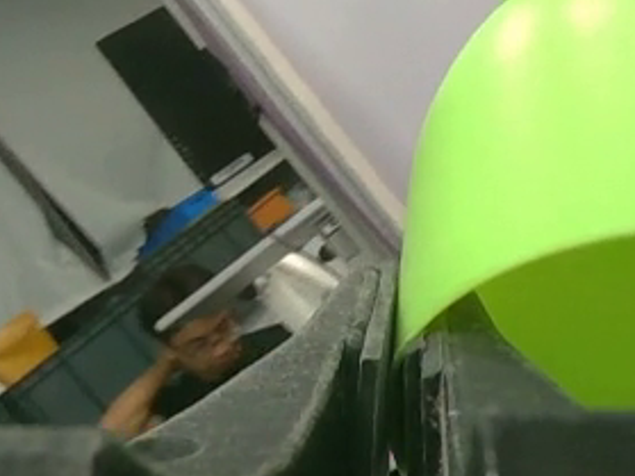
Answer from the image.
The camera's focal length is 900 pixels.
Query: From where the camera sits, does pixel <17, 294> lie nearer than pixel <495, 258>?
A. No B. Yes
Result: A
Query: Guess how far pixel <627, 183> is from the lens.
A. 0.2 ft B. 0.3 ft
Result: B
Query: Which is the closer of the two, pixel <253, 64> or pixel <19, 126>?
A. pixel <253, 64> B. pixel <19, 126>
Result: A
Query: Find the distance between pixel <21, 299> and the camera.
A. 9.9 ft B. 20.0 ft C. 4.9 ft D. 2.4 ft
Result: A
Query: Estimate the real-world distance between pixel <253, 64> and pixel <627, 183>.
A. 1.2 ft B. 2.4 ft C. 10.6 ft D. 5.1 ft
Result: B
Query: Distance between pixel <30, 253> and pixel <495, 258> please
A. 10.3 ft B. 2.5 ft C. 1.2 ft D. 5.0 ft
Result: A
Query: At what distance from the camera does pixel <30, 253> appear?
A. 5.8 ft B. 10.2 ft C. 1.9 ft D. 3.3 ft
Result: B
